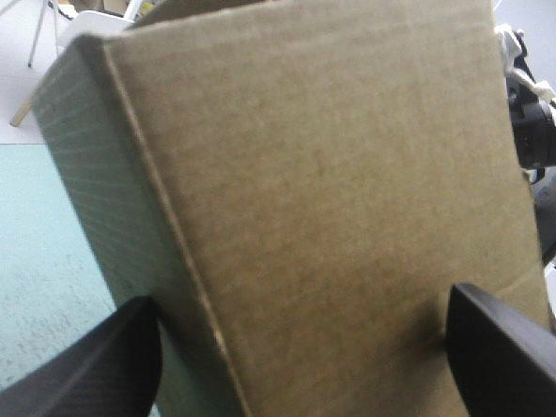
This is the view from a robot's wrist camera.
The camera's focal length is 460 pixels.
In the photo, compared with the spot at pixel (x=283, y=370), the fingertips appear higher.
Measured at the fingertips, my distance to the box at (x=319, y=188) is 0.041 meters.
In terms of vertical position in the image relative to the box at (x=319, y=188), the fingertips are further down.
